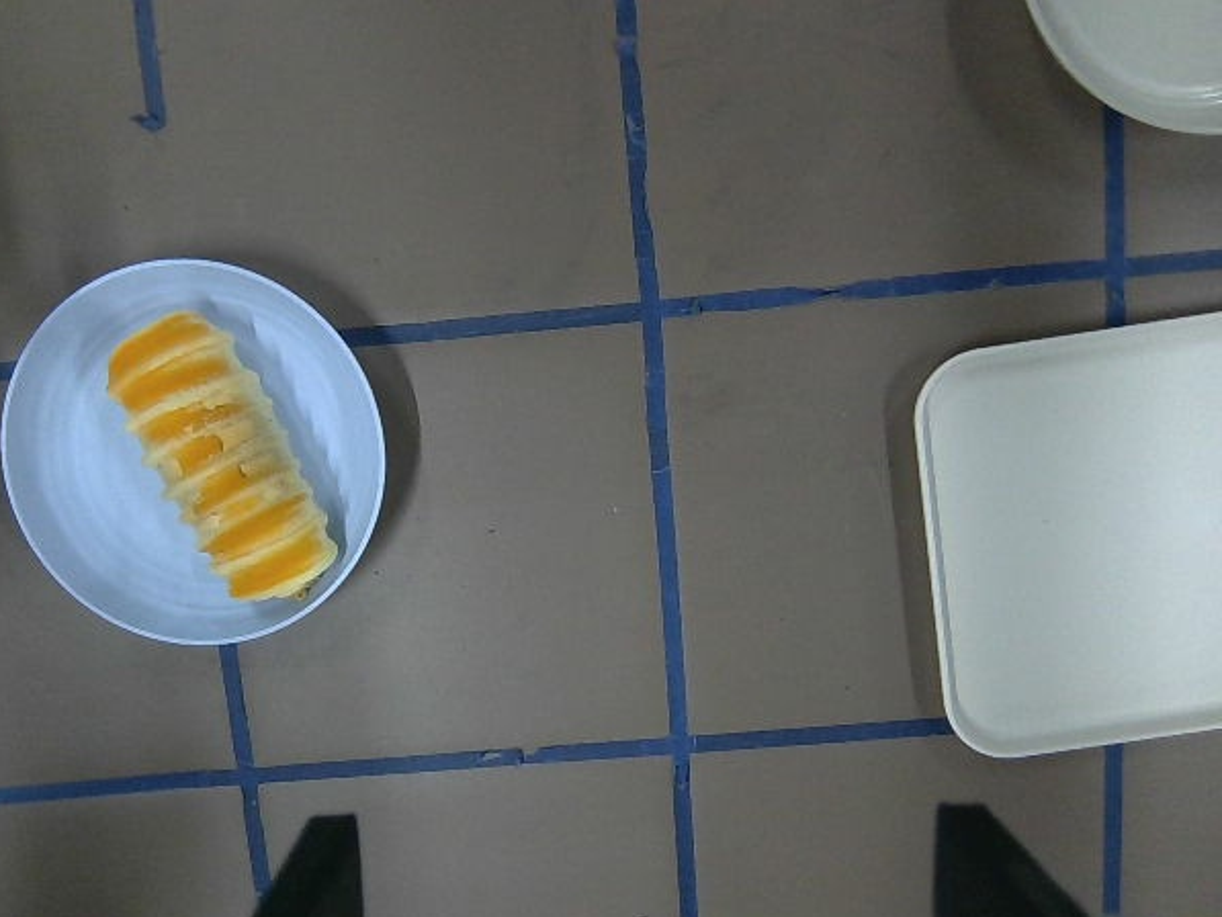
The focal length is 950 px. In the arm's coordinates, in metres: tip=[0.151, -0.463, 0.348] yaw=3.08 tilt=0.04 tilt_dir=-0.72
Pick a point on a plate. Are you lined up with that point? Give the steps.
Plate: at (97, 518)
Spot straight below the gripper: (615, 536)
Offset right in the picture: about -0.282 m
Offset up in the picture: about 0.016 m
Picture right, in the arm's axes = (cos(yaw), sin(yaw)) = (cos(3.08), sin(3.08)) = (-0.998, 0.062)
Picture up, in the arm's axes = (-sin(yaw), cos(yaw)) = (-0.062, -0.998)
Move = offset right * picture right + offset up * picture up = -0.282 * (-0.998, 0.062) + 0.016 * (-0.062, -0.998) = (0.280, -0.033) m
Goal = tip + move = (0.151, -0.463) + (0.280, -0.033) = (0.431, -0.496) m
Distance to move = sqrt(0.280^2 + (-0.033)^2) = 0.282 m
Lined up (within 0.02 m)? 0.282 >= 0.02, so no
